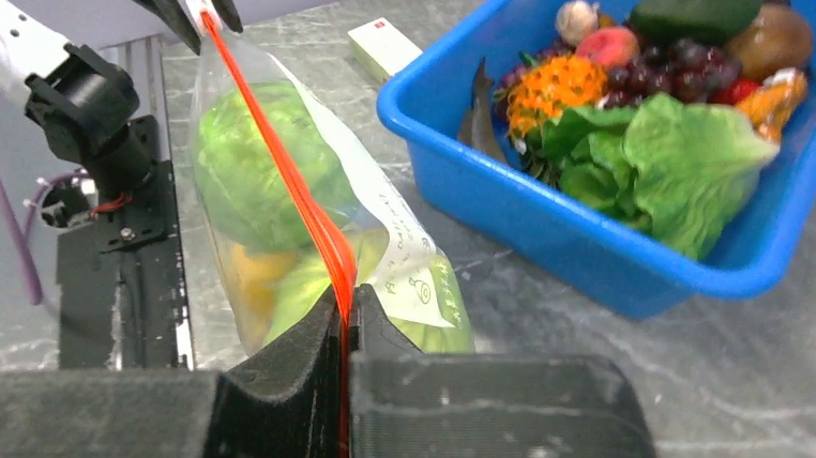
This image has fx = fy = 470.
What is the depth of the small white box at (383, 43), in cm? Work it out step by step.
True size ≈ 6.5 cm
Endpoints: (359, 63), (399, 31)
Apparent size = √((399 - 359)² + (63 - 31)²) = 51 px
Depth = focal length × true size / apparent size = 470 × 6.5 / 51 = 59.9 cm
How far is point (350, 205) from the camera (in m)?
0.164
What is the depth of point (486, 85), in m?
0.505
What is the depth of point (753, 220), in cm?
32.3
